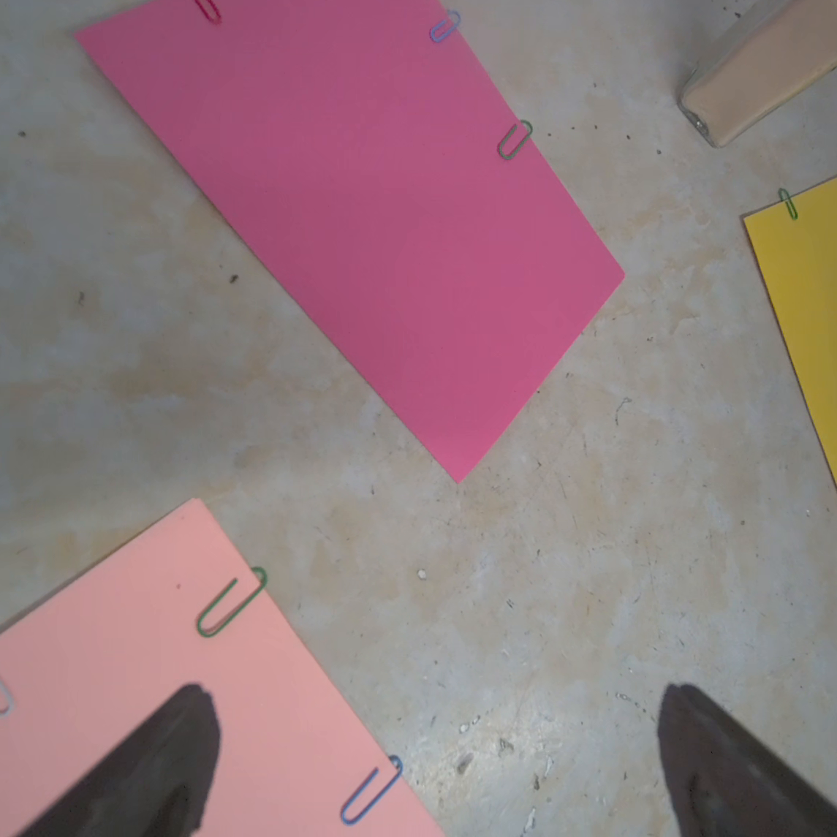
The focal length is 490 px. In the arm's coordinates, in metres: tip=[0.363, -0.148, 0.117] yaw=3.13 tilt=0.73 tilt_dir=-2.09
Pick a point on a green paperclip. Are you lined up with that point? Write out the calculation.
Green paperclip: pixel (258, 570)
Spot straight below the gripper: (320, 606)
Error right in the image ≈ -0.023 m
Error up in the image ≈ 0.014 m
Image right, in the arm's axes = (cos(yaw), sin(yaw)) = (cos(3.13), sin(3.13)) = (-1.000, 0.012)
Image up, in the arm's axes = (-sin(yaw), cos(yaw)) = (-0.012, -1.000)
Move = error right × image right + error up × image up = -0.023 × (-1.000, 0.012) + 0.014 × (-0.012, -1.000) = (0.023, -0.014) m
Target = tip + move = (0.363, -0.148) + (0.023, -0.014) = (0.386, -0.162) m
Length of the move = √(0.023² + (-0.014)²) = 0.027 m
Lined up (within 0.02 m)? 0.027 ≥ 0.02, so no
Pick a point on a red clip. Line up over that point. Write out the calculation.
Red clip: pixel (214, 16)
Spot straight below the gripper: (320, 606)
Error right in the image ≈ -0.049 m
Error up in the image ≈ 0.214 m
Image right, in the arm's axes = (cos(yaw), sin(yaw)) = (cos(3.13), sin(3.13)) = (-1.000, 0.012)
Image up, in the arm's axes = (-sin(yaw), cos(yaw)) = (-0.012, -1.000)
Move = error right × image right + error up × image up = -0.049 × (-1.000, 0.012) + 0.214 × (-0.012, -1.000) = (0.046, -0.215) m
Target = tip + move = (0.363, -0.148) + (0.046, -0.215) = (0.409, -0.363) m
Length of the move = √(0.046² + (-0.215)²) = 0.220 m
Lined up already (within 0.02 m)? 0.220 ≥ 0.02, so no
